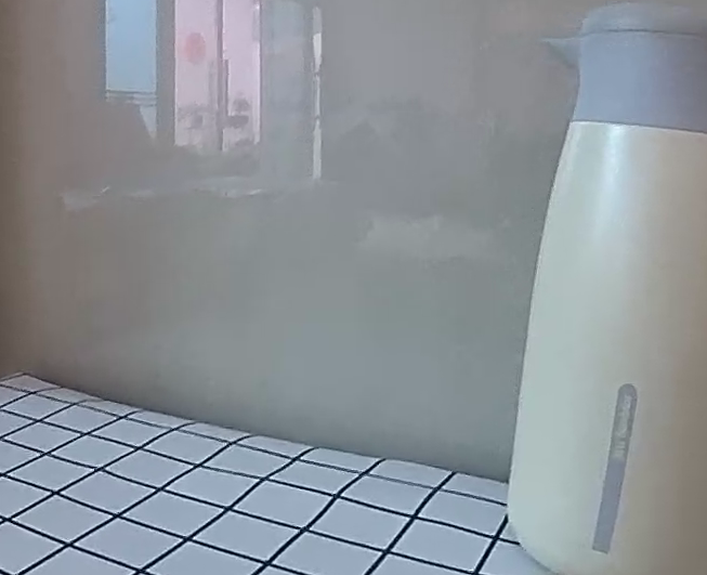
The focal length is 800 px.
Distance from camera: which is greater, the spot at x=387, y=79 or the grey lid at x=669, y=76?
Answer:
the spot at x=387, y=79
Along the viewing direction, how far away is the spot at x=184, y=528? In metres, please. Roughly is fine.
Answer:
0.40 metres
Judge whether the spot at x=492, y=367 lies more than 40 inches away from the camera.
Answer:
no
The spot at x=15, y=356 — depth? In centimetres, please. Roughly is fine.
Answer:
65 centimetres
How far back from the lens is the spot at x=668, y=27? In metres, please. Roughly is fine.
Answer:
0.32 metres
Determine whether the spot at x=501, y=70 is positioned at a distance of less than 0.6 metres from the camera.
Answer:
yes
